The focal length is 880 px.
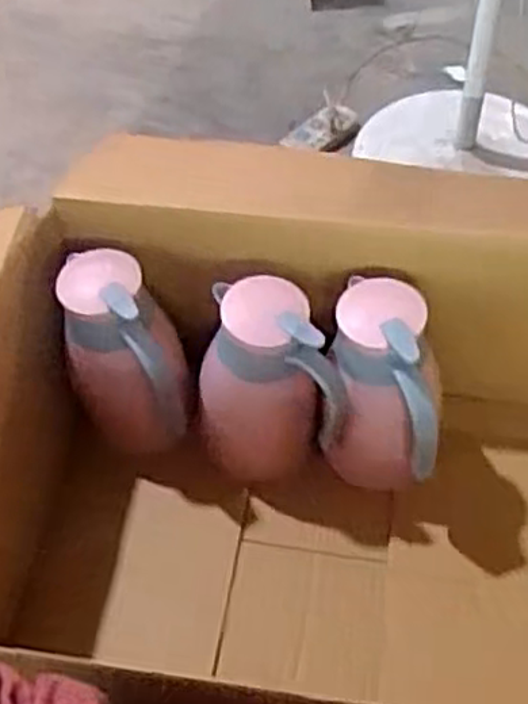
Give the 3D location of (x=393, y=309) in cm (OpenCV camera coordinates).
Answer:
(12.5, -4.1, 85.5)

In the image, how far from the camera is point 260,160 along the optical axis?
1.090 meters

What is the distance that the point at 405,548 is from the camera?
957 millimetres

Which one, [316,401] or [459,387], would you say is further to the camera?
[459,387]

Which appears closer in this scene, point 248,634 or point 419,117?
point 248,634

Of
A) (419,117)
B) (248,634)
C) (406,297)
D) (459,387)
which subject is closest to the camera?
(406,297)

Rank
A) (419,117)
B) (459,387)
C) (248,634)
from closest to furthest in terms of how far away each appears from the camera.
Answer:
(248,634), (459,387), (419,117)

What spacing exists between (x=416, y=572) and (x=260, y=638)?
18.5 centimetres

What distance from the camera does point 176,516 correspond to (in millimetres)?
992

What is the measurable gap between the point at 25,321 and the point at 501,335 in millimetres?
533

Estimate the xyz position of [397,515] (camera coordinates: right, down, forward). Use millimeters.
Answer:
(146, 179, 972)

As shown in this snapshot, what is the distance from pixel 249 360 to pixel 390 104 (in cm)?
93.9

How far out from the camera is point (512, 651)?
914 mm

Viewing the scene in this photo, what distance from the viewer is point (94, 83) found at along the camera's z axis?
1750 millimetres

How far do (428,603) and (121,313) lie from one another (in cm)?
44.5

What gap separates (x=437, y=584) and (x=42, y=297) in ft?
1.727

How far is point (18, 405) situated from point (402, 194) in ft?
1.675

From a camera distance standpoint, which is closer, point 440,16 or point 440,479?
point 440,479

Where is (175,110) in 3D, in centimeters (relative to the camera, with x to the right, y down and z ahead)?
(-17.4, -47.5, 172.6)

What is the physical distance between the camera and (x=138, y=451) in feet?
3.291

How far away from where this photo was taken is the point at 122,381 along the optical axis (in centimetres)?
91.9

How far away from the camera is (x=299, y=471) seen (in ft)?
3.205

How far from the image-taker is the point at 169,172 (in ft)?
3.688
